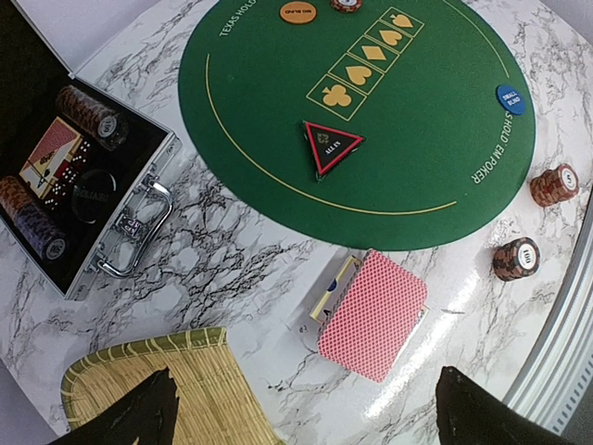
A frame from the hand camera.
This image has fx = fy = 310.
After a horizontal flip of the picture, which one should I tell a viewer is the leftmost, the triangle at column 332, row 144 or the blue disc at column 511, row 101?
(A) the blue disc
(B) the triangle
-> A
After rotating the image a quarter turn to the right, would the triangle sit below or above the blue disc at column 511, row 101?
(A) below
(B) above
-> B
